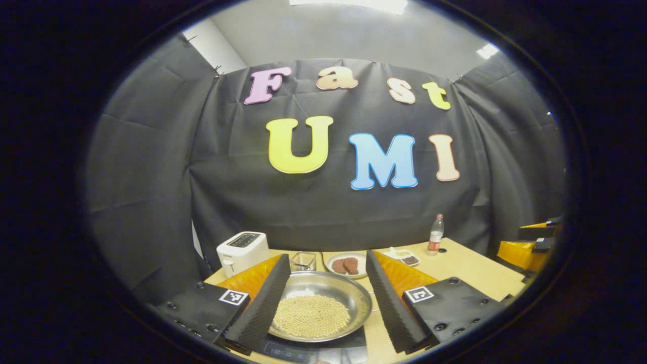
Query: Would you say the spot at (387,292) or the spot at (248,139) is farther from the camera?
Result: The spot at (248,139)
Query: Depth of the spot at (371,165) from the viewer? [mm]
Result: Roughly 803 millimetres
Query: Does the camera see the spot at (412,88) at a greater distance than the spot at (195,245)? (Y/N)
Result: Y
